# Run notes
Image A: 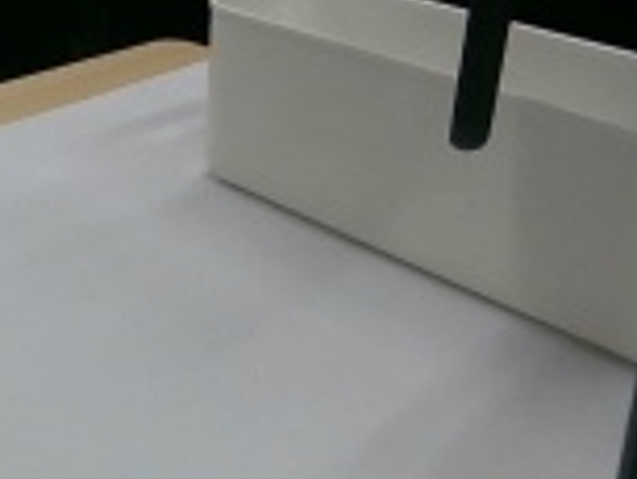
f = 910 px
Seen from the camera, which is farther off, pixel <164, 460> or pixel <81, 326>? pixel <81, 326>
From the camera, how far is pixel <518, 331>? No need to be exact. 420 mm
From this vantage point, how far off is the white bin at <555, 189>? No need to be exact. 389 mm
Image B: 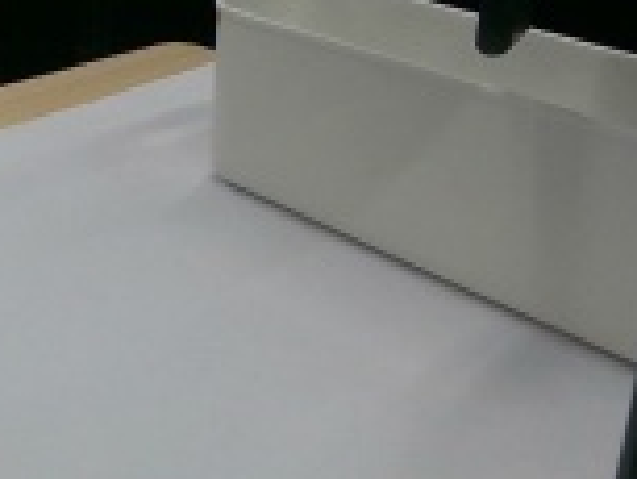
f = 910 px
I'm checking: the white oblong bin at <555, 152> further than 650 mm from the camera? nope
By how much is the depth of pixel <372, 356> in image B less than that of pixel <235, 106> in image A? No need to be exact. 78 mm
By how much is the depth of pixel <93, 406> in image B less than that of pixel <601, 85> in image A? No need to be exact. 134 mm
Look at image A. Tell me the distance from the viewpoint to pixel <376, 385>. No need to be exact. 365 mm
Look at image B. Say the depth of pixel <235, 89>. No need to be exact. 459 mm
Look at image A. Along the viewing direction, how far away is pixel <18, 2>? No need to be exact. 1605 mm
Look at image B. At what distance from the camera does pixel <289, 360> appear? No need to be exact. 369 mm
